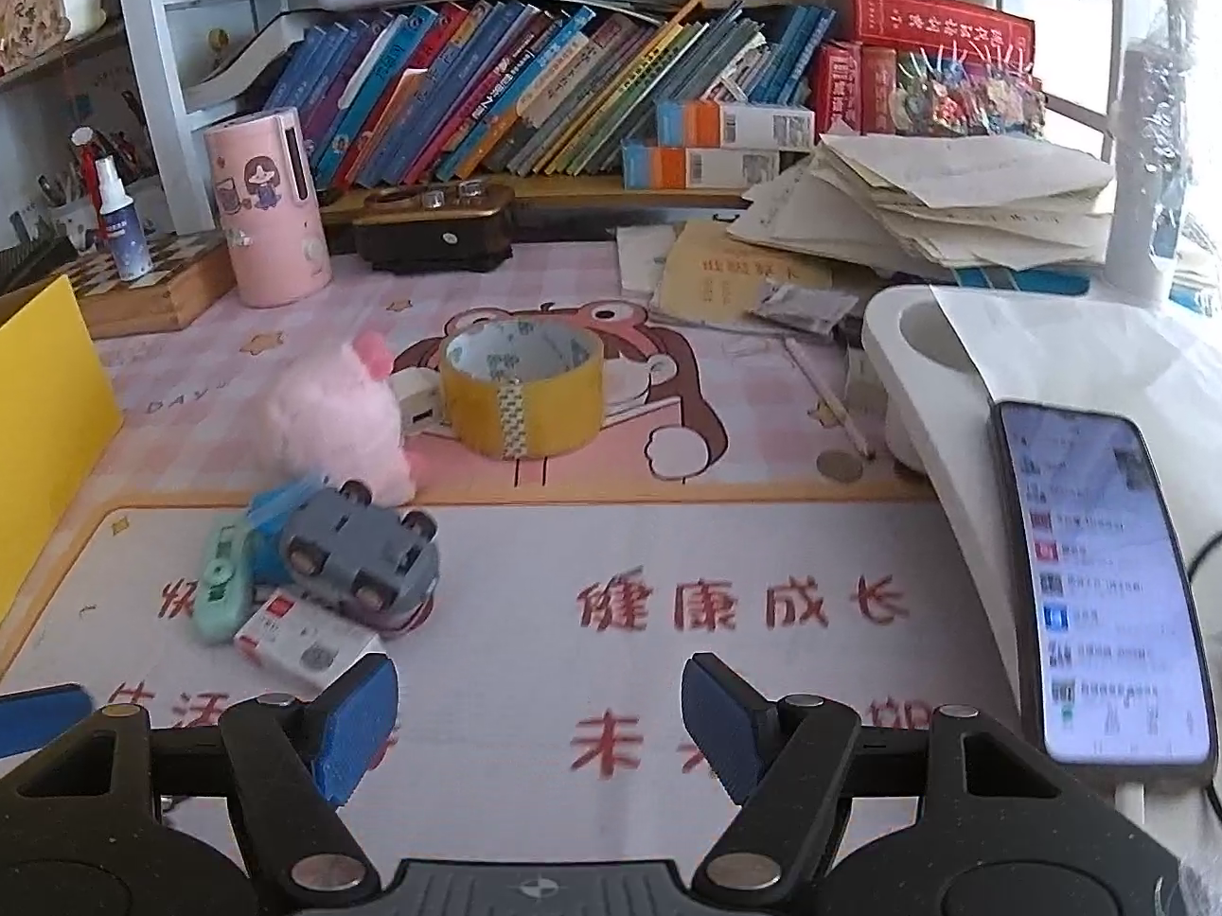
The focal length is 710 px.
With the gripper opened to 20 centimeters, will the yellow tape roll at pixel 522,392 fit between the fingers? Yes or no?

yes

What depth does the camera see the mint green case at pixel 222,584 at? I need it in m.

approximately 0.286 meters

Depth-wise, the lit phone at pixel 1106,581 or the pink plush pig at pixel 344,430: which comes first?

the lit phone

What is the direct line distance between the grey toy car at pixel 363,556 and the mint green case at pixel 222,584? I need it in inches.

approximately 3.1 inches

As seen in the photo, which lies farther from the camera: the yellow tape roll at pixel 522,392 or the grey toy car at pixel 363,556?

the yellow tape roll

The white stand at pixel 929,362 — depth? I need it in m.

approximately 0.281 meters

